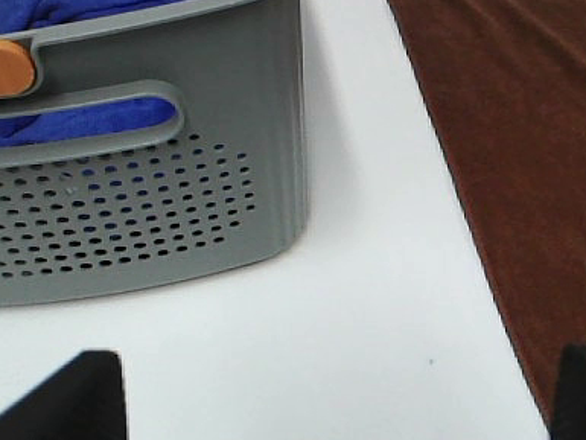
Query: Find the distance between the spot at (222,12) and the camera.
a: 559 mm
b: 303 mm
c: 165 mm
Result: b
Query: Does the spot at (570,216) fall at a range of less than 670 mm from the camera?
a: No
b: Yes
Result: b
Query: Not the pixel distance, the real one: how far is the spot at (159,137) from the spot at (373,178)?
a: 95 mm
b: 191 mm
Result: b
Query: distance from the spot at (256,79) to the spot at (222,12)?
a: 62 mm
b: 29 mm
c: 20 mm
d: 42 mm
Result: d
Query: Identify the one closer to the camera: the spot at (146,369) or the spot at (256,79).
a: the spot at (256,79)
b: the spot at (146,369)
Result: a
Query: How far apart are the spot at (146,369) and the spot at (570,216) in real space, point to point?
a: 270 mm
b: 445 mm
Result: a
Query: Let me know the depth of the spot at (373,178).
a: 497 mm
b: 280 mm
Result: a
